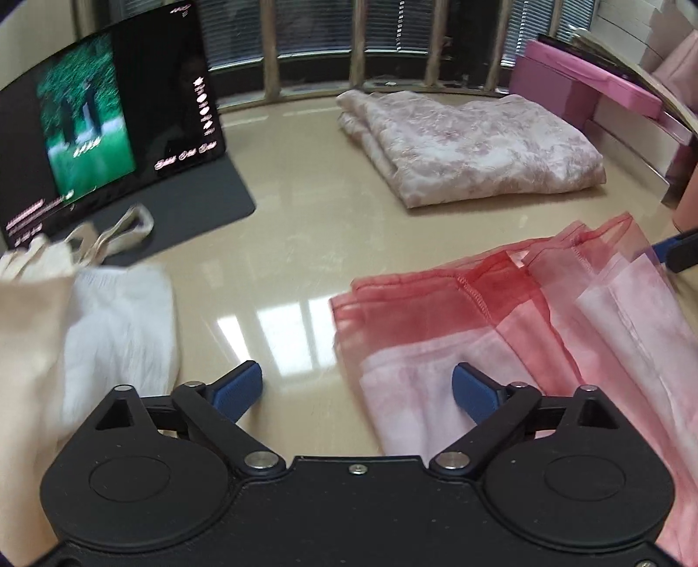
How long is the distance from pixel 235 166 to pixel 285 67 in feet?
0.842

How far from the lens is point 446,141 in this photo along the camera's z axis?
0.270 m

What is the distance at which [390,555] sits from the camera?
1.41 inches

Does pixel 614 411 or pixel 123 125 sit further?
pixel 123 125

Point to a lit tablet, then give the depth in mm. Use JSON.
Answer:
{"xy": [105, 118], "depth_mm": 214}

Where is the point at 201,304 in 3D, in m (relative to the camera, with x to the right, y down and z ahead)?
(-0.095, 0.011, 0.182)

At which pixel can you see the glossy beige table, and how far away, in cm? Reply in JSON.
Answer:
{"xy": [284, 262], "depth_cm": 20.6}

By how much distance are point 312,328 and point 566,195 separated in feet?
0.946

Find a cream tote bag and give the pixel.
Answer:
(31, 305)

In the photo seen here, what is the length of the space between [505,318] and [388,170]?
0.504ft

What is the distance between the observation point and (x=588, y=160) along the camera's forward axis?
0.902 feet

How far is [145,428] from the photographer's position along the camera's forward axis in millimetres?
63

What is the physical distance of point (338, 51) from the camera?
42.6cm

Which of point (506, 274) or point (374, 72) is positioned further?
point (374, 72)

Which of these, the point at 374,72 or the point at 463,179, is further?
the point at 374,72

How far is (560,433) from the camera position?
0.061 m

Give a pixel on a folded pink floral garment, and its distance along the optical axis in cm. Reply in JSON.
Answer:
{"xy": [471, 148], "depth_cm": 26.7}

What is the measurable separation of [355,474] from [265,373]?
0.365 ft

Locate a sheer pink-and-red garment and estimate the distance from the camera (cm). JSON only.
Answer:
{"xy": [502, 332], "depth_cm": 16.4}

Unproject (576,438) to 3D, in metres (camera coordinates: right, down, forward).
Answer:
(0.051, 0.036, 0.057)

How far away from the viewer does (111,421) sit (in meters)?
0.068

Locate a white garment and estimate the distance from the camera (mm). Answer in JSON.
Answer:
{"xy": [118, 323], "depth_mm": 133}

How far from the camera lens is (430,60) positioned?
0.427 metres
